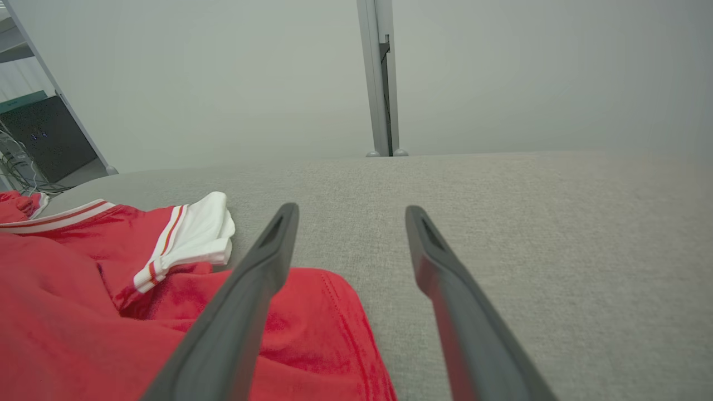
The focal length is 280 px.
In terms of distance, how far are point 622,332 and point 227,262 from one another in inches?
10.64

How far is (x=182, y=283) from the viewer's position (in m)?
0.196

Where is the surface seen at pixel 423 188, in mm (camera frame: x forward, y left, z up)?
(301, -76, 10)

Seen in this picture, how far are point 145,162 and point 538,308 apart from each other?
1112mm

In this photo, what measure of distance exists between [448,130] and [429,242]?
0.595 metres

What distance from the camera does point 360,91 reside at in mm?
617

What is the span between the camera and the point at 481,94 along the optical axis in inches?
22.32

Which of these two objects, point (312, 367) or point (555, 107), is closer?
point (312, 367)

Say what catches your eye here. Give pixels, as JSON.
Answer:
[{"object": "red cloth", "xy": [83, 311]}]

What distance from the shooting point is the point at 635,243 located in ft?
0.651

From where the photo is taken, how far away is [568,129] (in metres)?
0.563

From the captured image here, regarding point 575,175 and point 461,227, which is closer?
point 461,227

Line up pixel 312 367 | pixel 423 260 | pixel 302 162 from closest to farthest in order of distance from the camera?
1. pixel 423 260
2. pixel 312 367
3. pixel 302 162

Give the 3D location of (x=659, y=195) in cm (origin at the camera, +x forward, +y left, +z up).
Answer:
(24.0, -28.5, 0.2)

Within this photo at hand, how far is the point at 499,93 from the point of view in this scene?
55.7 centimetres

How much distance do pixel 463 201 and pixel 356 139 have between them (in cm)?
45.4

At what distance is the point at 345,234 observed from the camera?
24.9 cm

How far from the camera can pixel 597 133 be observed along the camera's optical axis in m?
0.553
